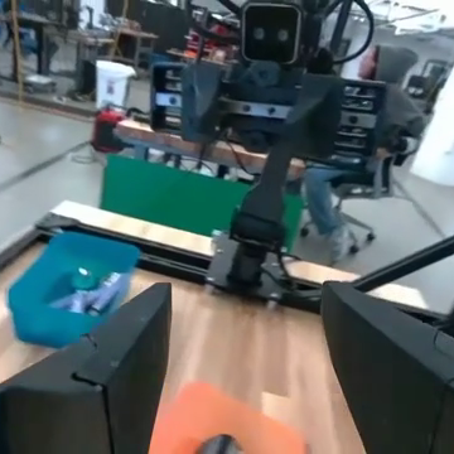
- does the tool need to go right to center on the blue bin @ (49,327)
- no
- How far away along the pointing direction is the blue bin @ (49,327) from the gripper fingertips? Tell me briefly.
- Approx. 0.316 meters.
- wrist camera: gripper needs up or down to point at the blue bin @ (49,327)? Answer in a sentence.
- Shift down, then it points at the blue bin @ (49,327).
